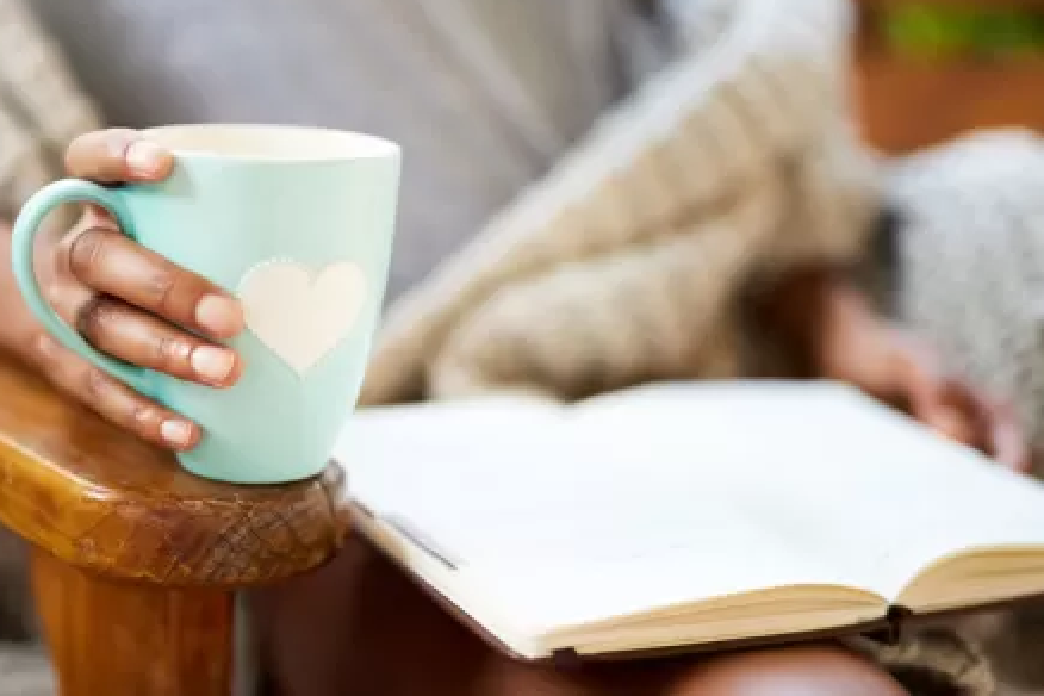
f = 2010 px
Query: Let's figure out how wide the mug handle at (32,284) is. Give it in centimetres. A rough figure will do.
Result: About 4 centimetres
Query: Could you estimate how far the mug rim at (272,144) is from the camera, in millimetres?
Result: About 669 millimetres
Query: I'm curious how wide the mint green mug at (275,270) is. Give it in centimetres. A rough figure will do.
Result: About 11 centimetres
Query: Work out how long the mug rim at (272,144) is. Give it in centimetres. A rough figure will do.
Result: About 9 centimetres
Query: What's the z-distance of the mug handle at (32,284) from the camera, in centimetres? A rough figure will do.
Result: About 63 centimetres
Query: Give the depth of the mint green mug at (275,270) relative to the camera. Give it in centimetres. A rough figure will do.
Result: About 60 centimetres
